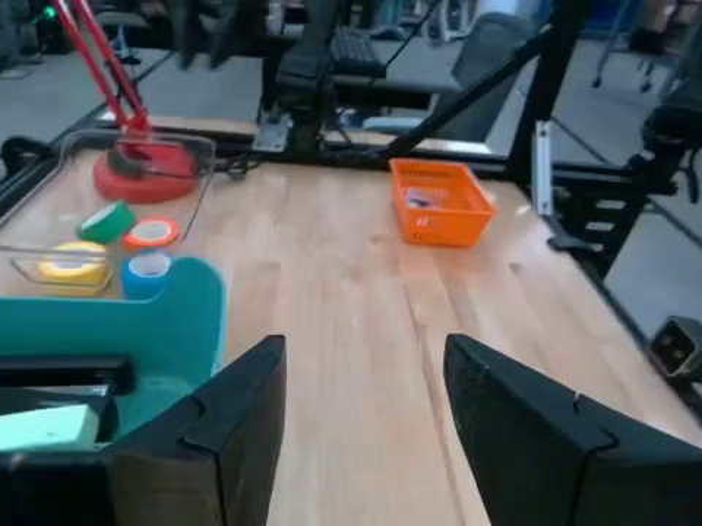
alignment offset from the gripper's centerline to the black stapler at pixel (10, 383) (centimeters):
left: 23.7 / down: 14.2
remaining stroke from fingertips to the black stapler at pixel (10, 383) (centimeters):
19.7
